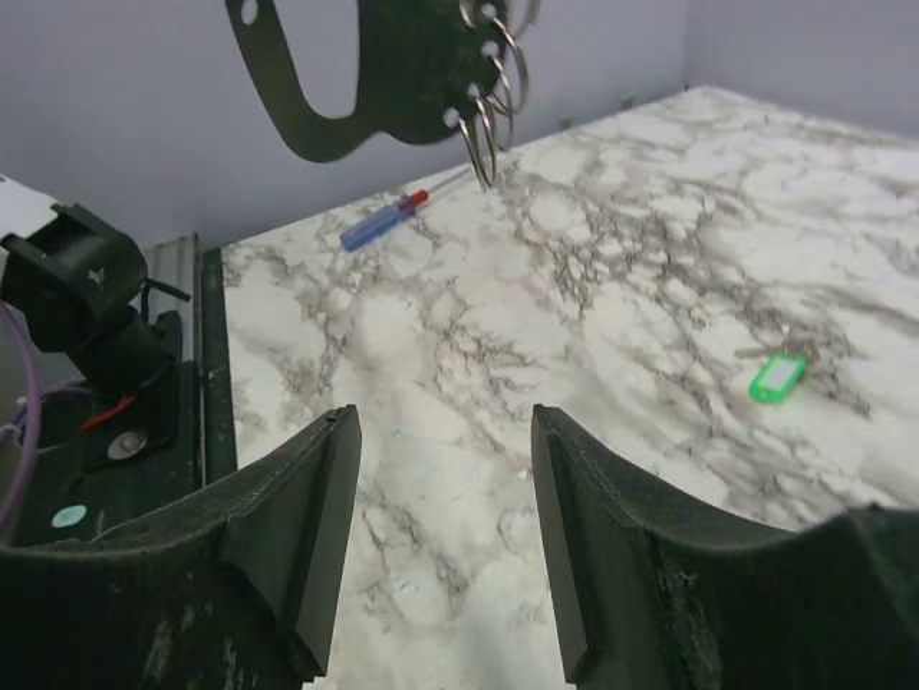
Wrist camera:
(1) Looking at this image, is the small blue-handled screwdriver at (x=381, y=222) placed to the right or the left of the green tag at (x=783, y=370)?
Solution: left
(2) Relative to the green tag at (x=783, y=370), is the small blue-handled screwdriver at (x=381, y=222) up or down in the image?
Solution: up
(3) The small blue-handled screwdriver at (x=381, y=222) is fixed. To meet it, should the green tag at (x=783, y=370) go farther from the camera or closer to the camera? Reply with one of those two words.
Solution: farther
(4) Based on the image, is the green tag at (x=783, y=370) less than 9 mm across? (Y/N)
Solution: N
